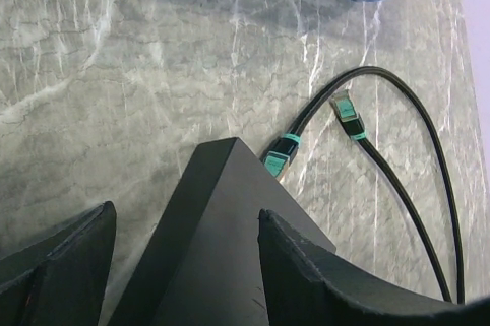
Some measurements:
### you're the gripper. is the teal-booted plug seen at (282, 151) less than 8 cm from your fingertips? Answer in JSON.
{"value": false}

